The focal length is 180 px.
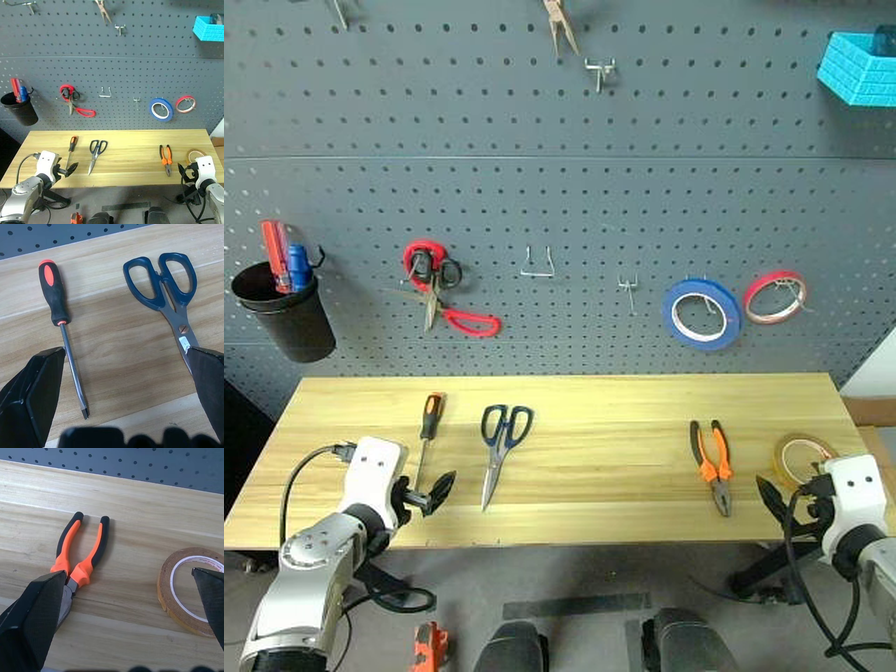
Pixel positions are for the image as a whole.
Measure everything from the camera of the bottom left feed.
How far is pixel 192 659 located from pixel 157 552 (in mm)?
114

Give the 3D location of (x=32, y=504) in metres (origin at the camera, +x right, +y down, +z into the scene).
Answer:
(-0.112, -0.078, 0.260)

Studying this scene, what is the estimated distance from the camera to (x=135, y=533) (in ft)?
0.767

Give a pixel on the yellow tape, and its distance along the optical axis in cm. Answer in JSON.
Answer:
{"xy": [168, 582], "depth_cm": 18.5}

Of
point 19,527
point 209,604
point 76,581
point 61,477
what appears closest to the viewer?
point 209,604

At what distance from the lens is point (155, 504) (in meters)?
0.267

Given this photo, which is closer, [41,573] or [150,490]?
[41,573]

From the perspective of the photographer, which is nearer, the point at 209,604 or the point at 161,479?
the point at 209,604

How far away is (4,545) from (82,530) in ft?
0.315

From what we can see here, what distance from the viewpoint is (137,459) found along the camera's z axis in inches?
10.94

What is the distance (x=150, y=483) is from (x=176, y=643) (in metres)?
0.238

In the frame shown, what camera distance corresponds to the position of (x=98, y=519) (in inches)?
9.74

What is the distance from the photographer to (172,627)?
0.177m

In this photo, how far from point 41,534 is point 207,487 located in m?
0.262

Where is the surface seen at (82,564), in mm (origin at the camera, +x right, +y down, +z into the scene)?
(-31, 5, 192)

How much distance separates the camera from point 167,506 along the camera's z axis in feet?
0.869

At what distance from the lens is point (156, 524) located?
0.799 feet

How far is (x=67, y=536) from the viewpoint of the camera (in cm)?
21.5

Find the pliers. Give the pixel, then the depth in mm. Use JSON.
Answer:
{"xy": [82, 571], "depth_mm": 186}
